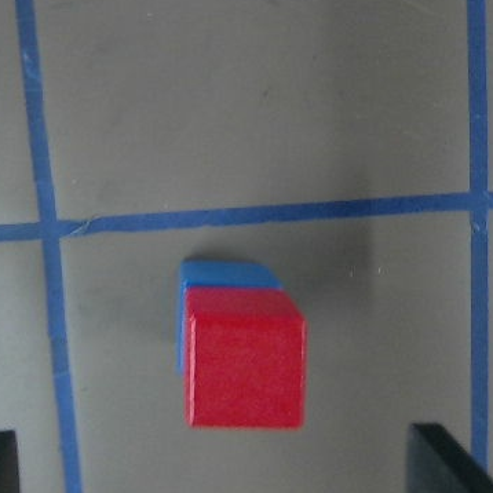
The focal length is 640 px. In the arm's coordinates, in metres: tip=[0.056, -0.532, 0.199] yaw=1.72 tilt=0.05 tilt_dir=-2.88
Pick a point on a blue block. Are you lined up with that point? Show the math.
Blue block: at (196, 273)
Where the gripper would land: (192, 336)
Error right in the image ≈ 0.005 m
Error up in the image ≈ 0.015 m
Image right, in the arm's axes = (cos(yaw), sin(yaw)) = (cos(1.72), sin(1.72)) = (-0.149, 0.989)
Image up, in the arm's axes = (-sin(yaw), cos(yaw)) = (-0.989, -0.149)
Move = error right × image right + error up × image up = 0.005 × (-0.149, 0.989) + 0.015 × (-0.989, -0.149) = (-0.016, 0.003) m
Target = tip + move = (0.056, -0.532) + (-0.016, 0.003) = (0.040, -0.529) m
Length of the move = √((-0.016)² + 0.003²) = 0.016 m
Lined up (within 0.02 m)? 0.016 < 0.02, so yes
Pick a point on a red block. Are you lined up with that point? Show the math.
Red block: at (245, 344)
Where the gripper would land: (192, 336)
Error right in the image ≈ 0.022 m
Error up in the image ≈ -0.004 m
Image right, in the arm's axes = (cos(yaw), sin(yaw)) = (cos(1.72), sin(1.72)) = (-0.149, 0.989)
Image up, in the arm's axes = (-sin(yaw), cos(yaw)) = (-0.989, -0.149)
Move = error right × image right + error up × image up = 0.022 × (-0.149, 0.989) + (-0.004) × (-0.989, -0.149) = (0.001, 0.022) m
Target = tip + move = (0.056, -0.532) + (0.001, 0.022) = (0.057, -0.510) m
Length of the move = √(0.001² + 0.022²) = 0.022 m
Lined up (within 0.02 m)? 0.022 ≥ 0.02, so no
